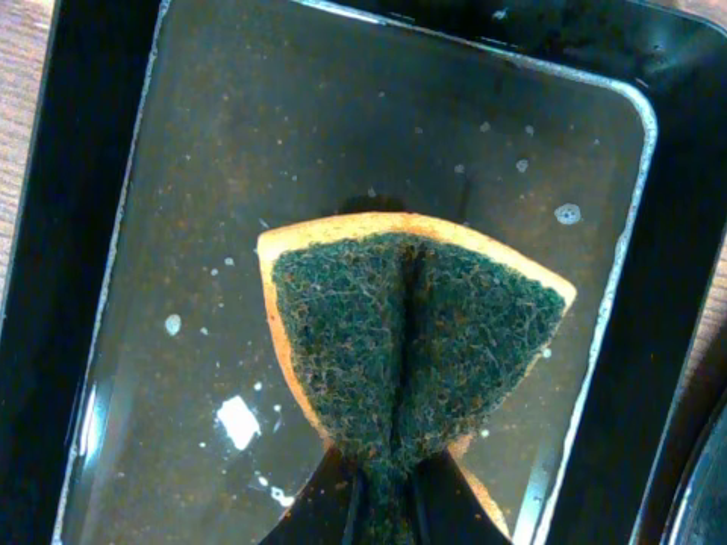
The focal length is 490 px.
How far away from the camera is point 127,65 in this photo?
152 mm

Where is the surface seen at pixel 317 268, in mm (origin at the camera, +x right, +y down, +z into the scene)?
(-8, -1, 84)

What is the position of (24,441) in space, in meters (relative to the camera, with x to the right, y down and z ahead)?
(-0.100, 0.050, 0.149)

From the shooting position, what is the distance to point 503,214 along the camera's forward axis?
0.553ft

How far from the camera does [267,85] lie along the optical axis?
6.45 inches

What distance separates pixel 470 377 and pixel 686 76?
129 millimetres

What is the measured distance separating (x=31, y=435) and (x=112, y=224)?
0.225 feet

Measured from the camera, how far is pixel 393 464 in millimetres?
75

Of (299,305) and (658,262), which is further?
(658,262)

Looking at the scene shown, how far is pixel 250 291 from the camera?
6.72 inches

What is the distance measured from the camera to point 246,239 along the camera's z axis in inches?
6.65

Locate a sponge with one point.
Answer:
(412,341)

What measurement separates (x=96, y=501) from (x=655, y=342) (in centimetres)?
19.6

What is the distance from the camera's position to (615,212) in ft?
0.553

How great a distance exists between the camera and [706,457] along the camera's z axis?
161 mm

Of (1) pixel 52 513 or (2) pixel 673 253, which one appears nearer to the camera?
(2) pixel 673 253

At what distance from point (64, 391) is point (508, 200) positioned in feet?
0.524

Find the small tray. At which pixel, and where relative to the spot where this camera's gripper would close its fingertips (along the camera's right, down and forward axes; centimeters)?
[81,227], offset (-8.8, -4.7, 5.5)
